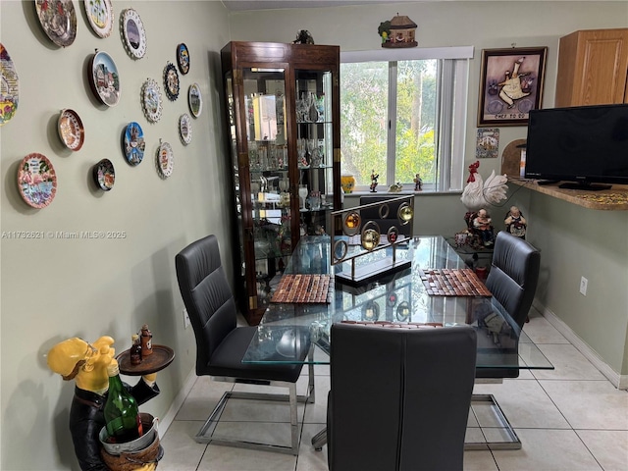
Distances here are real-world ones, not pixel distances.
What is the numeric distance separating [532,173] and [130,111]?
2548 millimetres

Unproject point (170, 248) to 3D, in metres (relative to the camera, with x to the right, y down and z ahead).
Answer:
(-0.75, 0.07, 2.18)

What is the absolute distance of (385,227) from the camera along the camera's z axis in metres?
3.01

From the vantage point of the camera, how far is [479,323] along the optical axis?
1.63 m

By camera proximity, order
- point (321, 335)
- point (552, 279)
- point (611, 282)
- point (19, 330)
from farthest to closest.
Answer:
point (552, 279) > point (611, 282) > point (321, 335) > point (19, 330)

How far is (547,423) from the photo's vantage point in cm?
209

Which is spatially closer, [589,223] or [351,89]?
[589,223]

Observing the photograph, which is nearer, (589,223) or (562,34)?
(589,223)

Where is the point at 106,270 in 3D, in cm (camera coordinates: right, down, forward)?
(-79, 13, 159)

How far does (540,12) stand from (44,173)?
138 inches

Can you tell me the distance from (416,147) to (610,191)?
1511 millimetres

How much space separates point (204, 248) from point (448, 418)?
1330 mm

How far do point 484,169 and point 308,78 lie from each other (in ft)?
5.32

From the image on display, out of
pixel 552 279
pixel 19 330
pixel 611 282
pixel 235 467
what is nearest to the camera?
pixel 19 330

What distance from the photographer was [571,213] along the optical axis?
2.78 m

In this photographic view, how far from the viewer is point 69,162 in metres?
1.37

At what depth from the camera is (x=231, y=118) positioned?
3.04m

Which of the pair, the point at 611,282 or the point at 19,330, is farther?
the point at 611,282

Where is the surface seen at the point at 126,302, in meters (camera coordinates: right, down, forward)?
(-0.78, 0.28, 1.74)

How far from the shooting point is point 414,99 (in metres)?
3.47

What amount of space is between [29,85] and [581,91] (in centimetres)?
331

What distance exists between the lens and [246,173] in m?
2.96

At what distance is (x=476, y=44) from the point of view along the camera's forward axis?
10.7 ft
